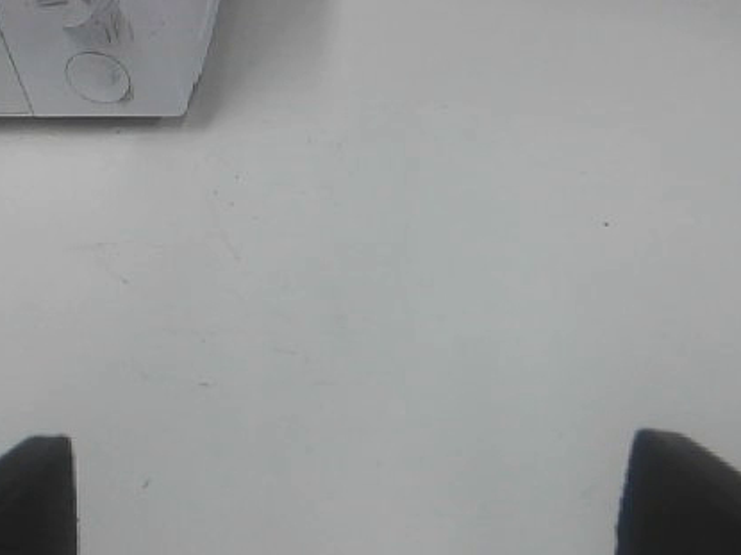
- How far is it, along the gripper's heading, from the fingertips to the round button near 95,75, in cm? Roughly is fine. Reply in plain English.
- The along-axis distance from the fingertips to the round button near 95,75 works out to 41 centimetres.
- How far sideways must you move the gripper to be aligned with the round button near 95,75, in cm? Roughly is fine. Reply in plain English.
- Laterally, the round button near 95,75 lies away from the gripper tips by 13 centimetres left.
